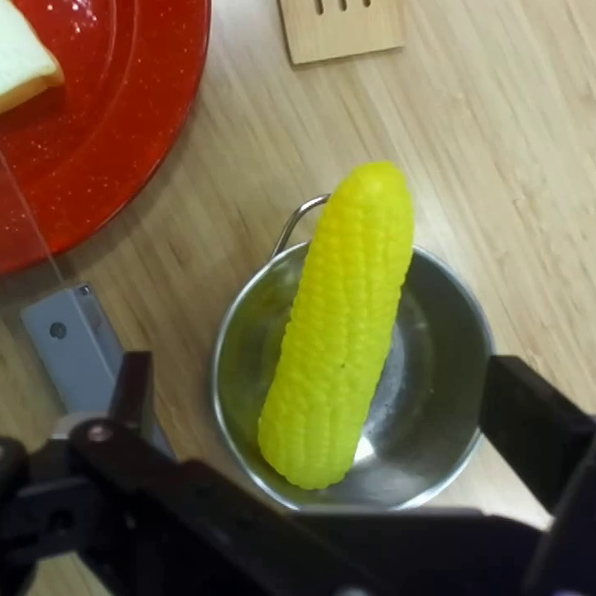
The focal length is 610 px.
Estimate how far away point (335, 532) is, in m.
0.092
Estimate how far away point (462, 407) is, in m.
0.266
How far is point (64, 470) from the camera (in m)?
0.112
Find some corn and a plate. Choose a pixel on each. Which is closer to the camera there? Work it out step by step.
Corn: pixel (343, 311), depth ≈ 21.8 cm
Plate: pixel (86, 139), depth ≈ 28.5 cm
Comparison: 21.8 < 28.5
Closer: corn
